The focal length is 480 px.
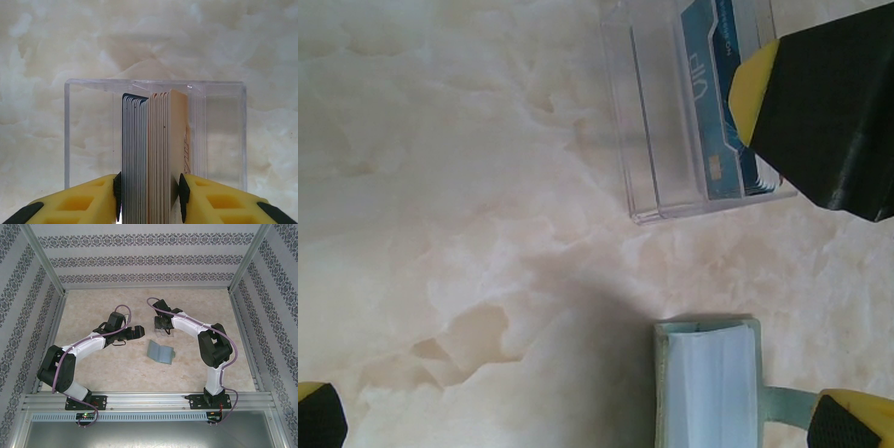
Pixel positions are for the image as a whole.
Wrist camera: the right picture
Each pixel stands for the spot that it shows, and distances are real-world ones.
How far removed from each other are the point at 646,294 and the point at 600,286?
1.16 inches

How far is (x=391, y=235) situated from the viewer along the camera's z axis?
16.9 cm

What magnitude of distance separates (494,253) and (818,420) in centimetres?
13.5

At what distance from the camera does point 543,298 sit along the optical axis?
8.14 inches

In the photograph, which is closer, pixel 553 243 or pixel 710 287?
pixel 553 243

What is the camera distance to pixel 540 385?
0.201m

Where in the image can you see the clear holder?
[658,125]

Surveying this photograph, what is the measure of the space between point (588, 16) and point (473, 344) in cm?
16.5

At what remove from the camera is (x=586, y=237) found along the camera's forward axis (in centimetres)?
22.4

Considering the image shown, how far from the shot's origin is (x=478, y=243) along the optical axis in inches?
7.49

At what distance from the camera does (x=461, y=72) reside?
0.632 feet

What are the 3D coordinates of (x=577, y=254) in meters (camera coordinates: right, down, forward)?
(-0.009, 0.014, 0.220)

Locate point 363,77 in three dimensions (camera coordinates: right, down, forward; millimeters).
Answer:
(-84, -53, 168)

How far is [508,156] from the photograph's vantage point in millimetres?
202

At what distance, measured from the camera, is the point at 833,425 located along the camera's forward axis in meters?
0.087

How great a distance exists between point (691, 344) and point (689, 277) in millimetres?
38

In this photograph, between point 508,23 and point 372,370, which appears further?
point 508,23
